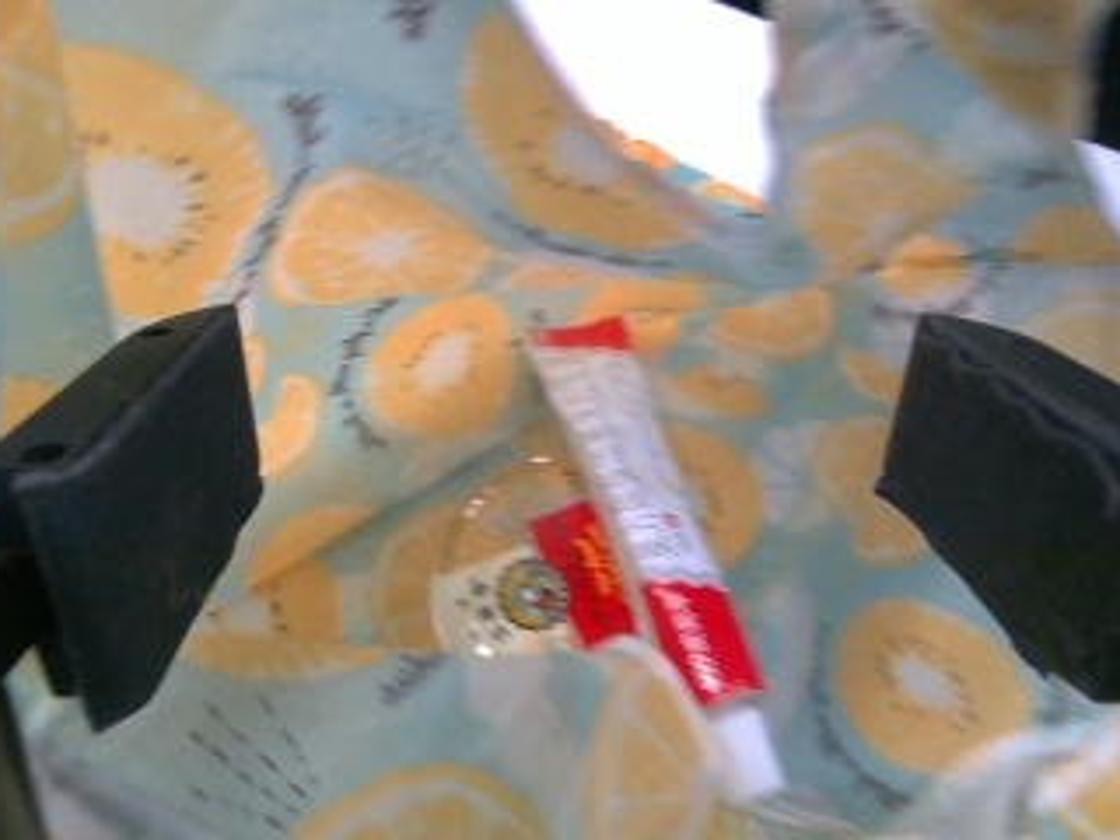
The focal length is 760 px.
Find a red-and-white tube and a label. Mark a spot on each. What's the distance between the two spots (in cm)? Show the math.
Red-and-white tube: pixel (642, 526), depth ≈ 18.1 cm
Label: pixel (502, 593), depth ≈ 18.8 cm
Offset in the image plane ≈ 3.8 cm
Depth offset = 18.8 - 18.1 = 0.7 cm
Straight-line distance = √(offset in the image plane² + depth offset²) = √(3.8² + 0.7²) = 3.9 cm
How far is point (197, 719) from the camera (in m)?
0.180
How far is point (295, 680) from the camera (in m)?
0.185
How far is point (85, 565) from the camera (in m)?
0.067
